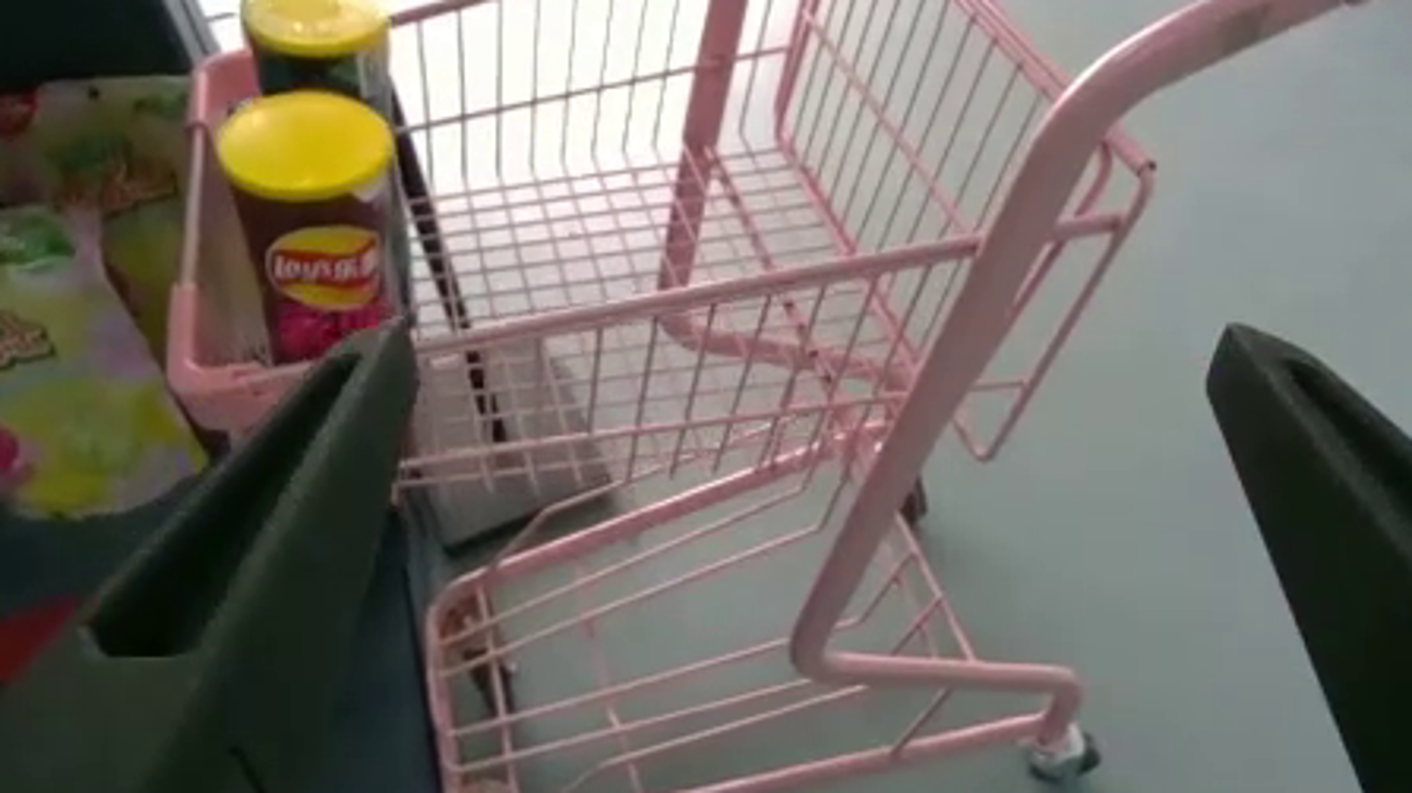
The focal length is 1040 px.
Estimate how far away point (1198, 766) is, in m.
1.160
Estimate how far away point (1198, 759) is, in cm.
116.5
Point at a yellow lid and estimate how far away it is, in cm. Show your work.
Pixel: (307, 143)
Edges: (216, 146), (393, 146)
Size in pixels = 393 - 216 = 177 px
Real size ≈ 6.9 cm
Depth = focal length · real size / size in pixels = 1040 · 6.9 / 177 = 40.5 cm
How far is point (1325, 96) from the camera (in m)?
1.997
